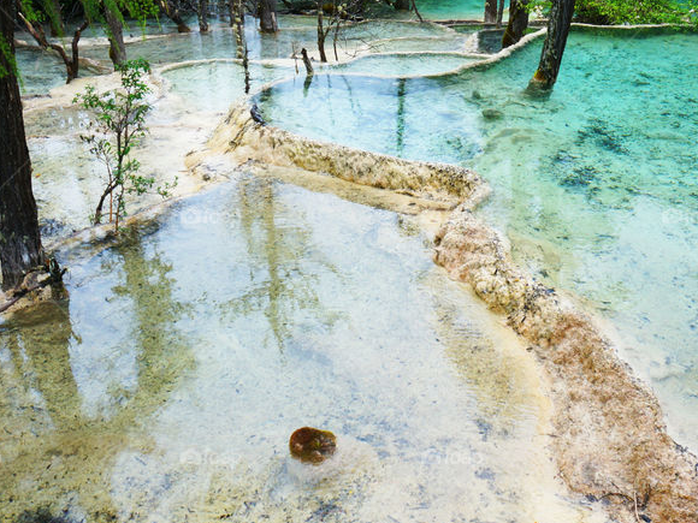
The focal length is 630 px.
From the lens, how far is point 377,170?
29.5 feet

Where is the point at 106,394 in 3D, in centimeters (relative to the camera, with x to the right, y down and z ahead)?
(-204, 113, 572)

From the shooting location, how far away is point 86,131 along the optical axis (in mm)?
11848

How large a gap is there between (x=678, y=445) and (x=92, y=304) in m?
5.77

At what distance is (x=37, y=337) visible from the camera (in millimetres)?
6508

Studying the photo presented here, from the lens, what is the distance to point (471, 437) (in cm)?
487

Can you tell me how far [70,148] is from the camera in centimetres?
1128

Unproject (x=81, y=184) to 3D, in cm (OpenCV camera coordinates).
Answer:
(-394, -117, 994)

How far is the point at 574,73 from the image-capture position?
12797mm

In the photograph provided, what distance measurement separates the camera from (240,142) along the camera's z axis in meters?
10.5

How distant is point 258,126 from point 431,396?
6349 millimetres

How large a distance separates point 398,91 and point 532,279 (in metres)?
7.09

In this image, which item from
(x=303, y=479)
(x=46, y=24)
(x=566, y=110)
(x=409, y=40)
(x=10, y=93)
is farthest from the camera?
(x=46, y=24)

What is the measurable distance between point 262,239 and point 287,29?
1628 cm

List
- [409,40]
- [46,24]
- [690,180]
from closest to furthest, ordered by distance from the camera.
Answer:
[690,180] < [409,40] < [46,24]

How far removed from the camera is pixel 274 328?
6.45m

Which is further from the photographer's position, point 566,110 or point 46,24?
point 46,24

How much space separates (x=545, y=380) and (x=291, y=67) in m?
12.4

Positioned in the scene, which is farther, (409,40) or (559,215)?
(409,40)

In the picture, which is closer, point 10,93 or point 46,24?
point 10,93

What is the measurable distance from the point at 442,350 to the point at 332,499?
1857 mm

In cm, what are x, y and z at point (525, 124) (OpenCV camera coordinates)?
(295, -230, 1016)

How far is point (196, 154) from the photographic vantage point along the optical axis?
10848 mm
